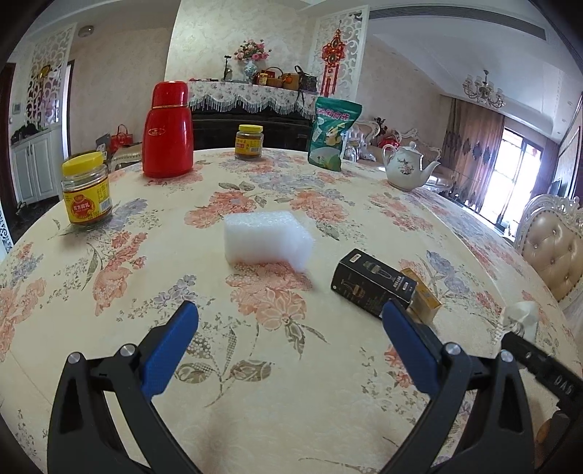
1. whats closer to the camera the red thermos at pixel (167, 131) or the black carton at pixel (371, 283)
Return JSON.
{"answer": "black carton"}
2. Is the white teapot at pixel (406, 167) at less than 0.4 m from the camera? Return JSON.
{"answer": false}
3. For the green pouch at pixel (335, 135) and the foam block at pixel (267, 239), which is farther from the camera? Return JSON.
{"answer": "green pouch"}
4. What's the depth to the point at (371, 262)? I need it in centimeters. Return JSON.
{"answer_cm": 22.9}
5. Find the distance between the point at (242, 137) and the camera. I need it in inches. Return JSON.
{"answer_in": 24.8}
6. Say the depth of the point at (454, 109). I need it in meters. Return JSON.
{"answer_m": 3.719}
